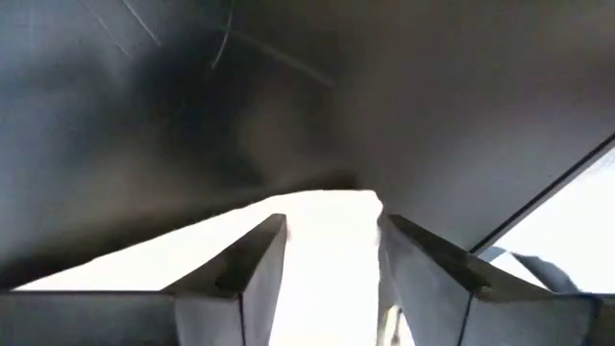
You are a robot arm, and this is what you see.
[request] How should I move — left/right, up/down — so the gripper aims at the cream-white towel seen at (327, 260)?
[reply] 0.4 cm to the left, then 1.0 cm down
